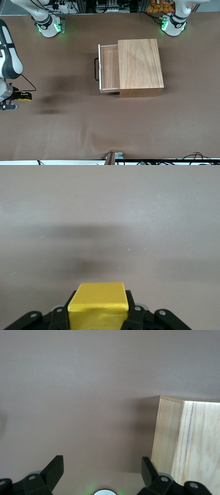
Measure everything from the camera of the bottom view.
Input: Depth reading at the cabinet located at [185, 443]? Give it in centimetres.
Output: Around 44.0 centimeters
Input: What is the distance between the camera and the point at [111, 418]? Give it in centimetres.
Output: Around 64.5 centimeters
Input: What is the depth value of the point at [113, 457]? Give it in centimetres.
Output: Around 68.7 centimeters
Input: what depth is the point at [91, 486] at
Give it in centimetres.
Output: Around 72.4 centimeters
